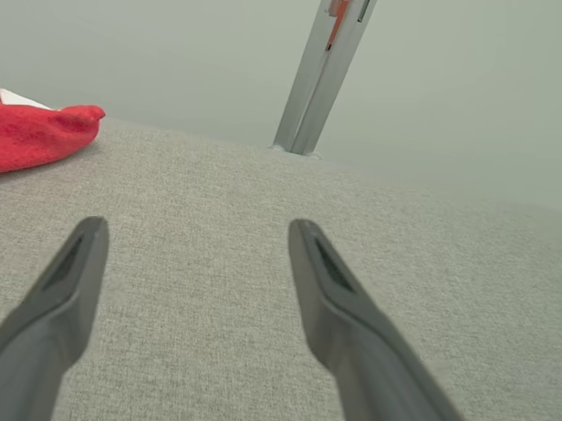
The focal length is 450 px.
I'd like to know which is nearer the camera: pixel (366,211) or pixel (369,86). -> pixel (366,211)
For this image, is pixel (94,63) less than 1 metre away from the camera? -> yes
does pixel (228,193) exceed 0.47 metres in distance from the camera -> no
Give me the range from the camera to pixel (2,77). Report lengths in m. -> 0.65 metres
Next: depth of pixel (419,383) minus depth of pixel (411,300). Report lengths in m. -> -0.25 metres
